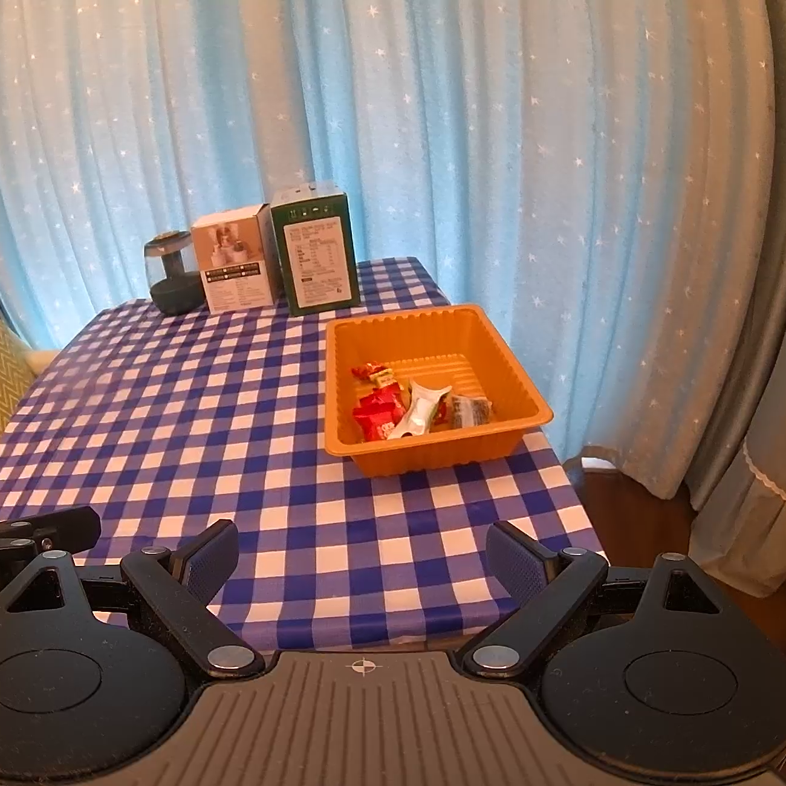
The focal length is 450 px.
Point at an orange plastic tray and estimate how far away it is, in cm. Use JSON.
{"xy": [436, 347], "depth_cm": 62.4}
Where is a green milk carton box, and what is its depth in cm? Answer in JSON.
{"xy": [311, 216], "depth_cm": 68.7}
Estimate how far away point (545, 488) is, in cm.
41.7
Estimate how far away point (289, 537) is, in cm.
41.1
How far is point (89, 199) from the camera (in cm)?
103.1
